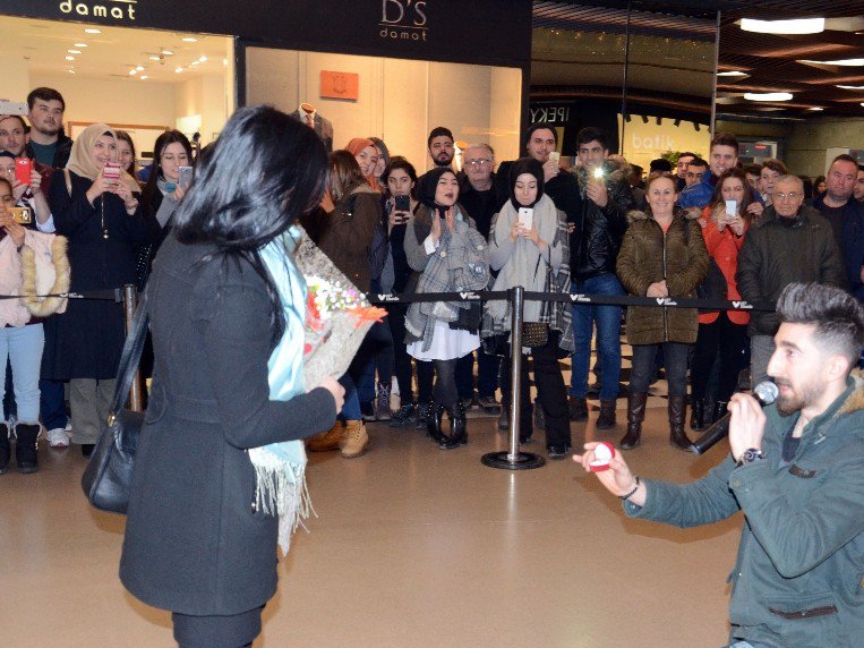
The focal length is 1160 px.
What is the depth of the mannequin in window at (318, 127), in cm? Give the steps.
Endpoints: (295, 110), (332, 149)
Actual size: about 36.0 cm
Size in pixels = sqrt((332 - 295)^2 + (149 - 110)^2) = 54 px
Depth = focal length * actual size / size in pixels = 1160 * 36.0 / 54 = 773.3 cm
